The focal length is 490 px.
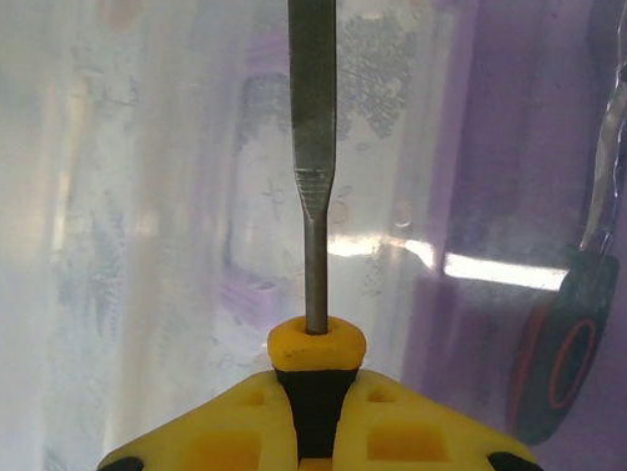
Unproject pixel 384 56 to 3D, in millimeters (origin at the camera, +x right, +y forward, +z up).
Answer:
(28, 190, 71)

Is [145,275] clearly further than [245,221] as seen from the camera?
Yes

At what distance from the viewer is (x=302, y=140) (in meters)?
0.077

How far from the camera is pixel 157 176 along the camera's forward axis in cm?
26.0

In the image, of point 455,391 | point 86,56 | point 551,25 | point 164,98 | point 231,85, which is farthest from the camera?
point 86,56

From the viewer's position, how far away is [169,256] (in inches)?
10.19

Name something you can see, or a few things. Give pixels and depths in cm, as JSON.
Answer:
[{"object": "ratchet wrench", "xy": [617, 151], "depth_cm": 15.2}, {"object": "held screwdriver", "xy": [311, 164], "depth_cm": 7.8}]

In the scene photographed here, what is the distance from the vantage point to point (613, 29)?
0.150m

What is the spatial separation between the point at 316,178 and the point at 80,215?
0.263 metres

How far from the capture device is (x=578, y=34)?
15.5 cm

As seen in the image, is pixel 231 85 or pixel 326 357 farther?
pixel 231 85

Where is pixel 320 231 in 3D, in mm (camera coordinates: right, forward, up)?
(1, 80, 1)

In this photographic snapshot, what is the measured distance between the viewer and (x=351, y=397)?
0.081m

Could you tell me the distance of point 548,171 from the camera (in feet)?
0.533

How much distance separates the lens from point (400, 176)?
190 mm

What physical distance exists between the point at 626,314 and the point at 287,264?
129 mm

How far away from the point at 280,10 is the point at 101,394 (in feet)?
0.788

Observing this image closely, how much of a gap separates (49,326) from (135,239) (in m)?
0.107
